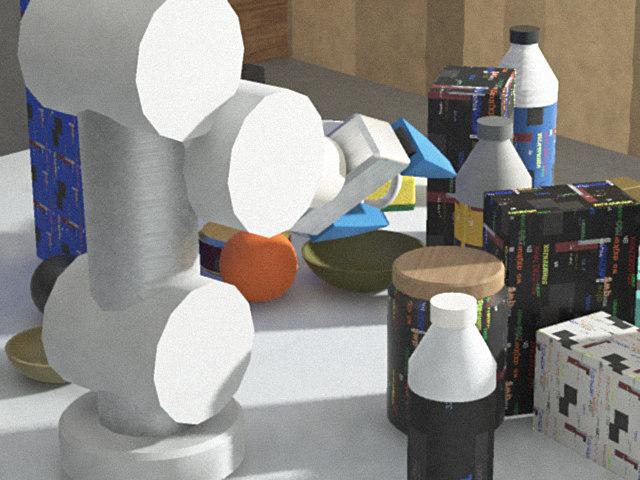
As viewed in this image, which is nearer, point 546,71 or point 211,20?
point 211,20

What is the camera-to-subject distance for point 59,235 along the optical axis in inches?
62.53

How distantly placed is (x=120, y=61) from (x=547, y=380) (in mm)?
400

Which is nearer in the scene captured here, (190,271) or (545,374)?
(190,271)

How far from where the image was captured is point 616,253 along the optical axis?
128.9cm

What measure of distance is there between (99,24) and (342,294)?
1.663ft

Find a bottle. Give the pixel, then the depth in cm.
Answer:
(451, 396), 113.4 cm

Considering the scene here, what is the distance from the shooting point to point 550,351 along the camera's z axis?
1258 millimetres

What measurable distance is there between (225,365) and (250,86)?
0.194 meters

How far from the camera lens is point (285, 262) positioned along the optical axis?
1.505 metres

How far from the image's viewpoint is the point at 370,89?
544.4cm

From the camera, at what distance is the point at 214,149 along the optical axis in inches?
44.78

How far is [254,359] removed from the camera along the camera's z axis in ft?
4.641

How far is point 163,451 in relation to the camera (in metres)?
1.185

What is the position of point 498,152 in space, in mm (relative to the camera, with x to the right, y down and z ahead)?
(148, -73, 1458)

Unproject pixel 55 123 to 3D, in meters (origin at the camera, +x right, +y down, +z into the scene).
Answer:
(-0.233, -0.103, 1.547)

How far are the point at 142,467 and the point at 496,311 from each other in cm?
27.2

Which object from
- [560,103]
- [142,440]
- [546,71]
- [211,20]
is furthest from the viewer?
[560,103]
